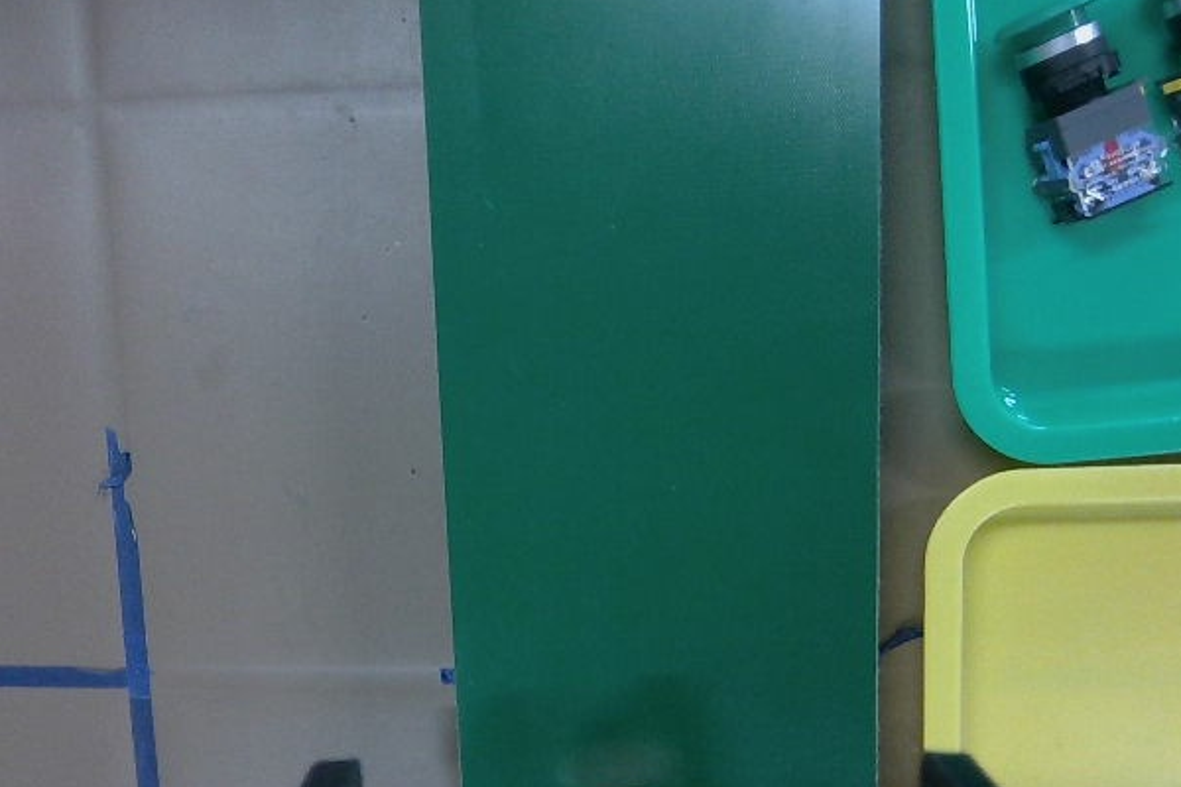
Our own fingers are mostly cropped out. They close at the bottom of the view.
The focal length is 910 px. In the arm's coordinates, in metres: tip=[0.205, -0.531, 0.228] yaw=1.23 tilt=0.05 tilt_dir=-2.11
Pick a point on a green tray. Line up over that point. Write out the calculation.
Green tray: at (1069, 315)
Where the gripper would land: (627, 578)
Error right in the image ~ 0.179 m
Error up in the image ~ 0.091 m
Image right, in the arm's axes = (cos(yaw), sin(yaw)) = (cos(1.23), sin(1.23)) = (0.334, 0.942)
Image up, in the arm's axes = (-sin(yaw), cos(yaw)) = (-0.942, 0.334)
Move = error right * image right + error up * image up = 0.179 * (0.334, 0.942) + 0.091 * (-0.942, 0.334) = (-0.026, 0.199) m
Goal = tip + move = (0.205, -0.531) + (-0.026, 0.199) = (0.179, -0.332) m
Distance to move = sqrt((-0.026)**2 + 0.199**2) = 0.201 m
Lined up before moving (within 0.02 m)? 0.201 >= 0.02, so no
